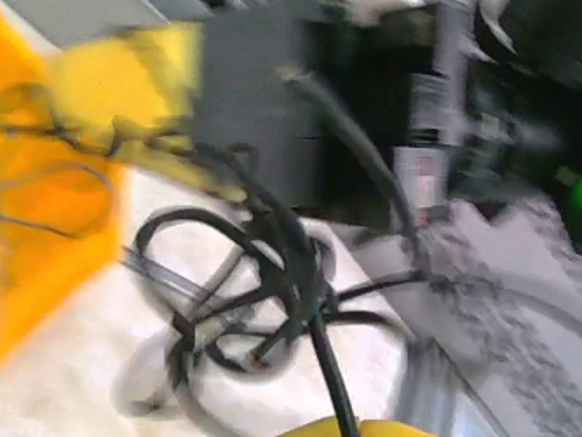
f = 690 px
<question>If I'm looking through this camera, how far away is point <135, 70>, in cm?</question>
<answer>17.3 centimeters.</answer>
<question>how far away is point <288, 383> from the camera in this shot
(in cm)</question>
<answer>52.8 centimeters.</answer>
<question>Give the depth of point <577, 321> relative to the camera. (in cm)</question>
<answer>71.8 centimeters.</answer>
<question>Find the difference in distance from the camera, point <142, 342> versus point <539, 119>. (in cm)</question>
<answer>18.7 centimeters.</answer>
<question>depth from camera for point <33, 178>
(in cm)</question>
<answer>38.7 centimeters.</answer>
